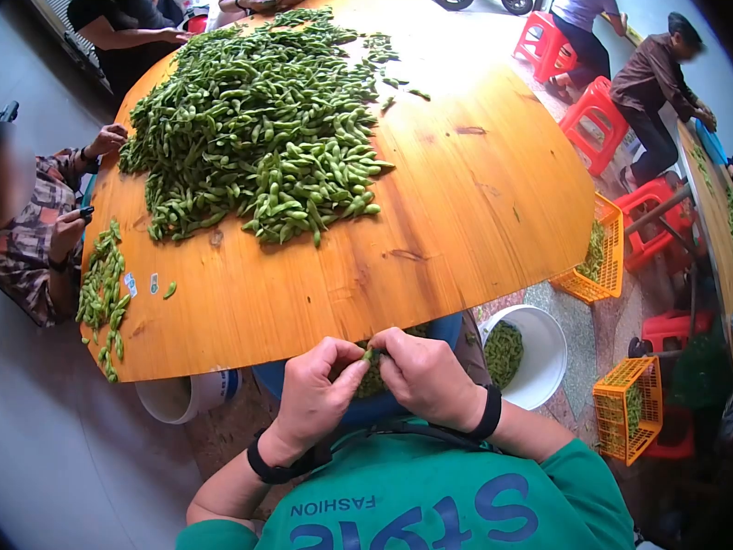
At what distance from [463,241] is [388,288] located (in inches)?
4.58

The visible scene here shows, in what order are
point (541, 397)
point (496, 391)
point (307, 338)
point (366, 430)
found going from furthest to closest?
point (541, 397), point (366, 430), point (307, 338), point (496, 391)

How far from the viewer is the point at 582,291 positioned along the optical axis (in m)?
1.077

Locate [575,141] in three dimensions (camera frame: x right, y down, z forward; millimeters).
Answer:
(1258, -767, 1199)

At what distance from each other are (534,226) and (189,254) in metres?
0.518

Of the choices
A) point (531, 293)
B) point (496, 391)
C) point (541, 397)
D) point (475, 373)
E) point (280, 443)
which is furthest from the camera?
point (531, 293)

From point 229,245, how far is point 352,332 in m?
0.216

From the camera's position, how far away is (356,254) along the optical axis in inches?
14.20

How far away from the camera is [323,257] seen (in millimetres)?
363

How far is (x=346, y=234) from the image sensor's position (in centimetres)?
36.8

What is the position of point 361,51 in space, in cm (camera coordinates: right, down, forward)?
(-0.1, -47.2, 46.6)

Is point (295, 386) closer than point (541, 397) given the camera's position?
Yes

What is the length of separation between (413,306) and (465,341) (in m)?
0.281

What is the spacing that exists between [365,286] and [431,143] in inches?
9.58

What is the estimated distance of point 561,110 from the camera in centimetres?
144.1

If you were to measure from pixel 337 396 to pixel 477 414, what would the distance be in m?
0.142

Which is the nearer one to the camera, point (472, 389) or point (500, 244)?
point (472, 389)

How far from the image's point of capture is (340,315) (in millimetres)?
343

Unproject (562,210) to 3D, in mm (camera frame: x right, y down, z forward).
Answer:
(309, -97, 359)

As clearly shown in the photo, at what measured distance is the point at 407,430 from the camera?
0.355m

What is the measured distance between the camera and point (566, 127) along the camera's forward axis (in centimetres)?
121.1

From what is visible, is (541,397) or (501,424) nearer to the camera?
(501,424)

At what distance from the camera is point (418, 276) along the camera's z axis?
0.348 m
